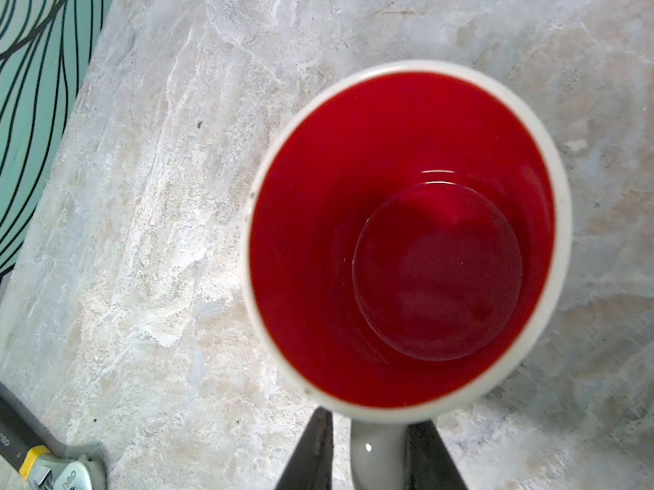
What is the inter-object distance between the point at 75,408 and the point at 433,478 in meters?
0.26

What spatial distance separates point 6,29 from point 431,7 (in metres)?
0.36

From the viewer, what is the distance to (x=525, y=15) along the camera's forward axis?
0.15m

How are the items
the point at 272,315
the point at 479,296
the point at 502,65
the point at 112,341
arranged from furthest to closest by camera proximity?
the point at 112,341 → the point at 502,65 → the point at 479,296 → the point at 272,315

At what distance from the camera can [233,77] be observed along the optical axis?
0.792 feet

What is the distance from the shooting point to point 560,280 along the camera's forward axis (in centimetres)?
6.3

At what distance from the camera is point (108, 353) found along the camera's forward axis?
24.1 centimetres

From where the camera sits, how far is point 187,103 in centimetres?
25.7

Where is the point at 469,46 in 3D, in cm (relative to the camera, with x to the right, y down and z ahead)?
(7.4, -9.7, 16.5)

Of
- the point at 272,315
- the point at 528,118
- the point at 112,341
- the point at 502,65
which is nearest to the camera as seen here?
the point at 528,118

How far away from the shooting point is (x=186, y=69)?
26.7 cm

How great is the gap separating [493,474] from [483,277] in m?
0.07

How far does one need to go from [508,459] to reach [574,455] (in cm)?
2.3

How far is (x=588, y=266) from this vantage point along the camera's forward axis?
125mm

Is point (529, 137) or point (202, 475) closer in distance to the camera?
point (529, 137)

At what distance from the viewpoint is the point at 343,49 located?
0.20 m

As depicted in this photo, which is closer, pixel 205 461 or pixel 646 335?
pixel 646 335

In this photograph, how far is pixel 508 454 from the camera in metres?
0.13

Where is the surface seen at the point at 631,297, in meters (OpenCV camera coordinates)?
(0.116, 0.019, 0.117)

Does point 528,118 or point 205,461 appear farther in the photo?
point 205,461

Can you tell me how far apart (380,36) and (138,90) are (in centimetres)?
20.4

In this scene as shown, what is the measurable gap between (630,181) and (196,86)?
26.8cm

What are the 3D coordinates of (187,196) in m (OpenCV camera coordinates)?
(-0.091, -0.031, 0.238)
